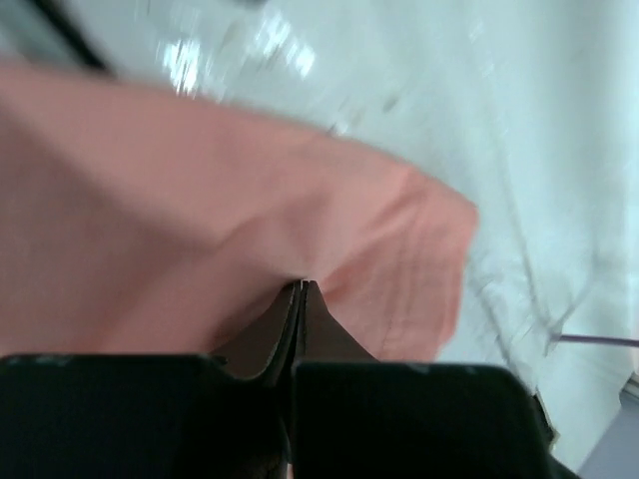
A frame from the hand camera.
Measure the straight-line distance from the point at column 296, row 88 to the point at column 262, row 277. Give it in cm. 6.9
Quick one: how much further out is the point at column 260, row 187 than the point at column 167, row 80? Give it in cm. 2.4
please estimate depth for the point at column 326, row 237
Give it in cm. 15.5
From this vantage point, how far off is the point at column 123, row 289? Give it in cm. 12.0
Looking at this photo, is the point at column 623, row 438 farther from the camera than the point at column 296, row 88? yes
Is the point at column 262, row 277 less than 8.5 centimetres out from the lens? no
